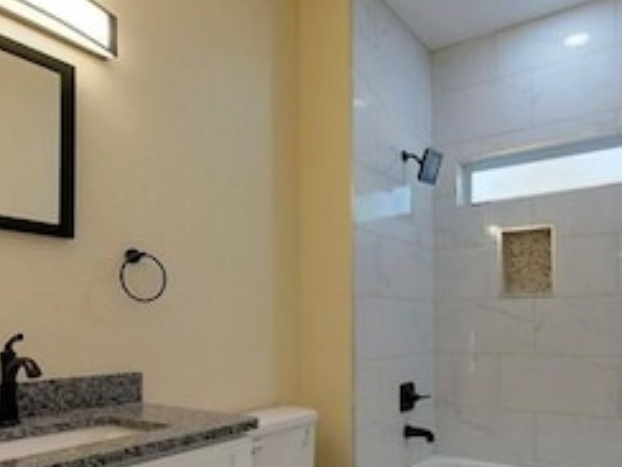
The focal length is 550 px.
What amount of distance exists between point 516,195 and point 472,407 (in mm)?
1060

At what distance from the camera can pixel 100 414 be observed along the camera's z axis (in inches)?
60.0

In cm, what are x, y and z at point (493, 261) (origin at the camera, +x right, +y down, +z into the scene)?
(91, 15, 259)

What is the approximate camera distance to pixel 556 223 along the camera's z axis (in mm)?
2421

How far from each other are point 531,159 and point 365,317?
44.9 inches

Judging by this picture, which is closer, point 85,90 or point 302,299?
point 85,90

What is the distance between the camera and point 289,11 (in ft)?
8.42

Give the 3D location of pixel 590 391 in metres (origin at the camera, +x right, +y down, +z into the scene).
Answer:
(1.26, 0.71, 2.20)

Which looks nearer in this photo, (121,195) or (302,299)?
(121,195)

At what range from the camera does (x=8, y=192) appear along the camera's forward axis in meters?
1.56

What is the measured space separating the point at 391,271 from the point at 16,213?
1452 mm

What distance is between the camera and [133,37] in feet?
6.32

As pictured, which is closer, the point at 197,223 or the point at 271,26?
the point at 197,223

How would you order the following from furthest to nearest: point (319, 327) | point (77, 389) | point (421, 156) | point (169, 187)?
point (421, 156) > point (319, 327) > point (169, 187) > point (77, 389)

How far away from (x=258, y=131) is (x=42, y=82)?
0.82 metres

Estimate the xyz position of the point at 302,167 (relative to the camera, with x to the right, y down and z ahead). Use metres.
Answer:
(-0.01, -0.26, 2.49)

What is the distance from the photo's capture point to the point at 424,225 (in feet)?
8.98

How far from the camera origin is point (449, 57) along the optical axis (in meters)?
2.90

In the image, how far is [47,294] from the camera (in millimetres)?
1586

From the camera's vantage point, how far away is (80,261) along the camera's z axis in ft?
5.50

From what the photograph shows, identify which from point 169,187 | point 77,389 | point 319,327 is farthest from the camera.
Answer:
point 319,327

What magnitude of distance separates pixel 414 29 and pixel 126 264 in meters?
1.84

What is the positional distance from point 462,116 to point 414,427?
1.57 m
